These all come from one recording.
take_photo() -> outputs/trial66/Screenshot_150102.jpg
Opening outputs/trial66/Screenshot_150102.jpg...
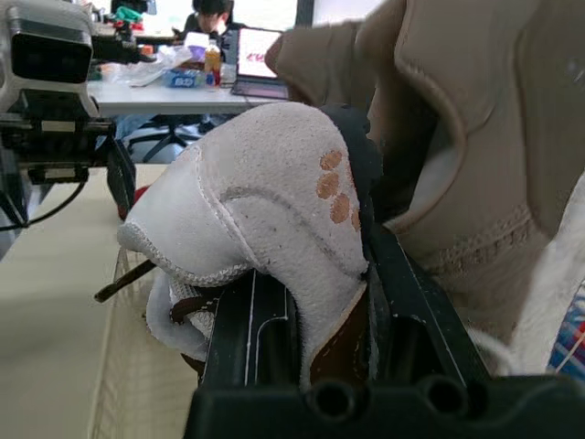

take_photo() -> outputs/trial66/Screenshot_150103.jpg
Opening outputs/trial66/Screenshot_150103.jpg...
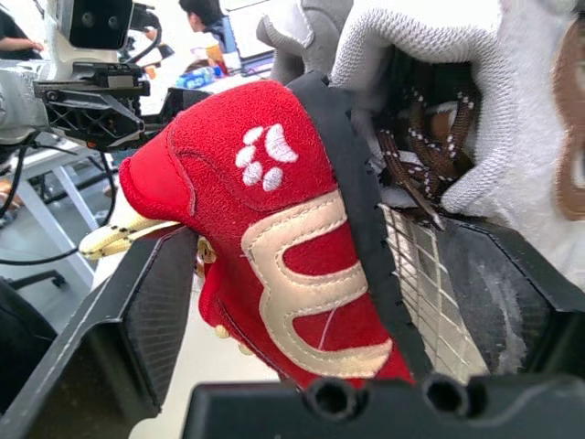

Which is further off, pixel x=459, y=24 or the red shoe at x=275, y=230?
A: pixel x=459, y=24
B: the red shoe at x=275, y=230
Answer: B
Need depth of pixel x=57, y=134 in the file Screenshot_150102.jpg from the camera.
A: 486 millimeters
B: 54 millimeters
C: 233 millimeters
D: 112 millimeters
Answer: C
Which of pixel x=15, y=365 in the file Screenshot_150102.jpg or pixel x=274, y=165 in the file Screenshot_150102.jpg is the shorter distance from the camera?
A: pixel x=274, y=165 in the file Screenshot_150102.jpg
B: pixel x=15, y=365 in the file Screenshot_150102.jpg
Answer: A
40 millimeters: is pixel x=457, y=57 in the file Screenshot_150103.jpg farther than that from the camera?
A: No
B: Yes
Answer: B
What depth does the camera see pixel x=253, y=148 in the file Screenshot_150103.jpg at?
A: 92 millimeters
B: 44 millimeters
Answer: A
